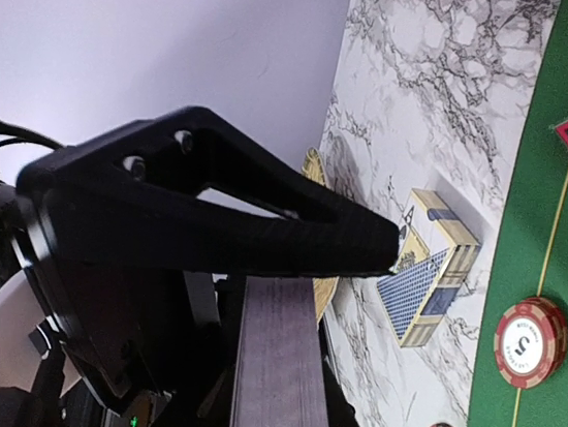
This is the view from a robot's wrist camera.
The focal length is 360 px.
| depth reading for the point at 67,288 (meters) | 0.078 |
| sensor-to-point at 407,62 distance (meters) | 0.282 |
| the point at 308,209 distance to camera (meters) | 0.088 |
| measured distance the point at 67,288 to the point at 314,191 (meters) | 0.068 |
| camera-nearest of the point at 314,191 and the point at 363,360 | point at 314,191 |
